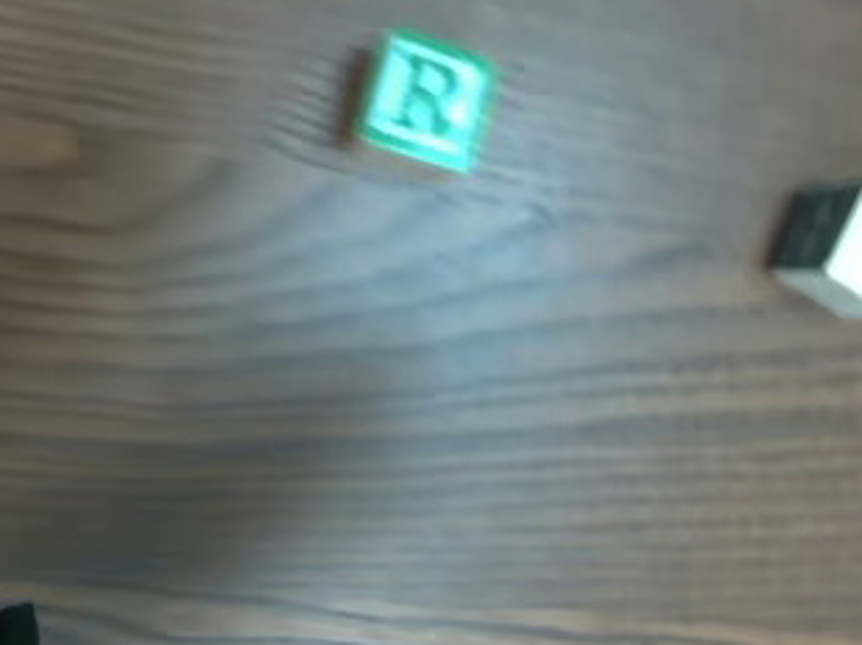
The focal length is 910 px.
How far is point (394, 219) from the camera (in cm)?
25.8
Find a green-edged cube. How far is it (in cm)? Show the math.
Position in the image: (431, 79)
Opposite edges: (366, 89), (487, 123)
Size in the image = sqrt((487 - 366)^2 + (123 - 89)^2) = 126 px
Real size: about 3.2 cm
Distance = focal length * real size / size in the image = 910 * 3.2 / 126 = 23.1 cm
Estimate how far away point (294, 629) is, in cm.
26.1
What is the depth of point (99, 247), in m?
0.242
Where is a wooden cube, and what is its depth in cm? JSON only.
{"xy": [860, 247], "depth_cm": 25.6}
